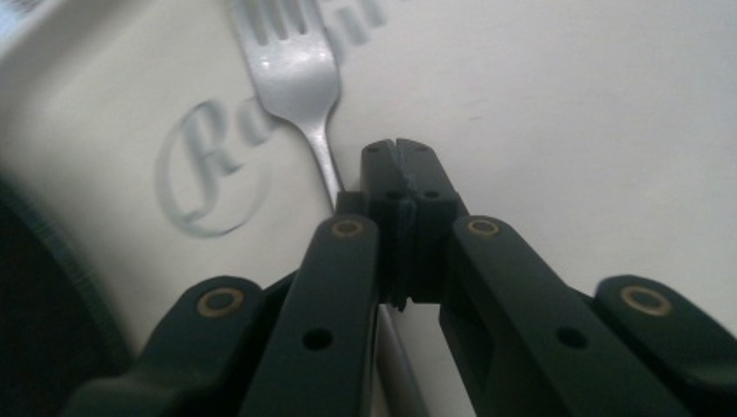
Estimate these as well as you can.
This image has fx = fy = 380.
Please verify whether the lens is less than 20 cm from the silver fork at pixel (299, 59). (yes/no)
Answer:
Yes.
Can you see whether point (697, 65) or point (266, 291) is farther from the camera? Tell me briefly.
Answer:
I think point (697, 65).
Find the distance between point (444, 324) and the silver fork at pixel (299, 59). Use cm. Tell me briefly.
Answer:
Looks like 8.1 cm.
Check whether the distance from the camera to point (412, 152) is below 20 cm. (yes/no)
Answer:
Yes.
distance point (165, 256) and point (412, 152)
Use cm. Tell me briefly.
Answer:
roughly 7.6 cm
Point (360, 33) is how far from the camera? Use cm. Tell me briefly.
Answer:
Estimated at 10.9 cm.
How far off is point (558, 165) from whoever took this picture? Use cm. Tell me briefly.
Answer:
I'd say 11.5 cm.
